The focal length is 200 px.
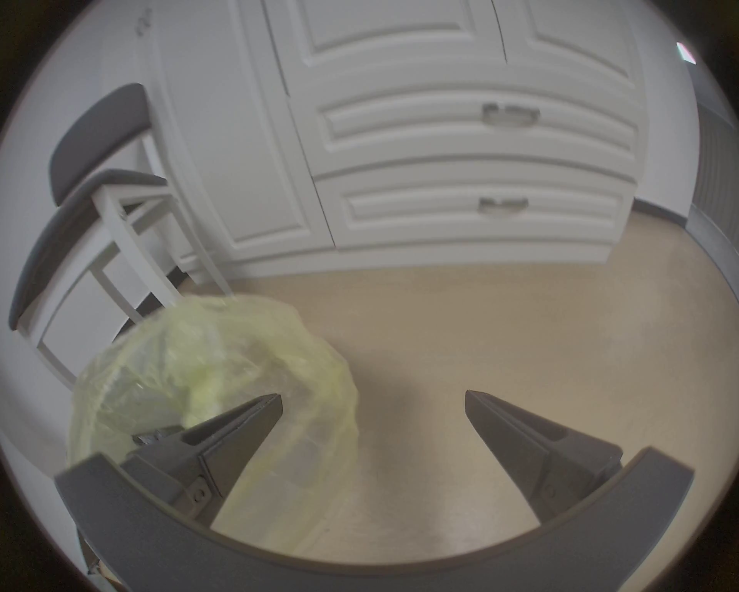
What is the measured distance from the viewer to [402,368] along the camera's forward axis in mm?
324

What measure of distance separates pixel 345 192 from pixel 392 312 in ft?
0.904

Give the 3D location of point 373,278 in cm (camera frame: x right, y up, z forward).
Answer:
(1.3, 4.7, 51.4)

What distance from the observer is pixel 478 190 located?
344 millimetres

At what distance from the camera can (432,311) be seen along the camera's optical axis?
1.302 feet

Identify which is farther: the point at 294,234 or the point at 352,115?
the point at 294,234

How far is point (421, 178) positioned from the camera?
353 millimetres

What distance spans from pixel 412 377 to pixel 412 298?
0.181 meters

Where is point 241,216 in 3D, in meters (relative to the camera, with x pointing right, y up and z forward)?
(-0.355, 0.224, 0.474)

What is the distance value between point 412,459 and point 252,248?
25.30 inches

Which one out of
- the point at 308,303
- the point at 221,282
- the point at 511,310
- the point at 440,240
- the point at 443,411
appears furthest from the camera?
the point at 221,282

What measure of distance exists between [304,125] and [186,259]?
0.739 m

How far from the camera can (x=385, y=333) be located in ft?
1.258

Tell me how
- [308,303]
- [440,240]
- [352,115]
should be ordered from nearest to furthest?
[352,115] → [440,240] → [308,303]

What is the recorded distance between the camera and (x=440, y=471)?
0.649ft

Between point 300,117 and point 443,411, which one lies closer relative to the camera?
point 443,411

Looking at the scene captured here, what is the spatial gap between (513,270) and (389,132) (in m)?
0.417

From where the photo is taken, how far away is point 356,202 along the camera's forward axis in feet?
1.358

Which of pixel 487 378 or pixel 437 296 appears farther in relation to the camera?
pixel 437 296

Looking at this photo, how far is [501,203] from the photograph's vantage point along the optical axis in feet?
1.144

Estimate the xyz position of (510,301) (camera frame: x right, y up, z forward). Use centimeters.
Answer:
(29.8, -1.0, 36.9)

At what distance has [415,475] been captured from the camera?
0.661 feet

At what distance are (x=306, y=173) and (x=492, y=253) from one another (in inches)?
18.58
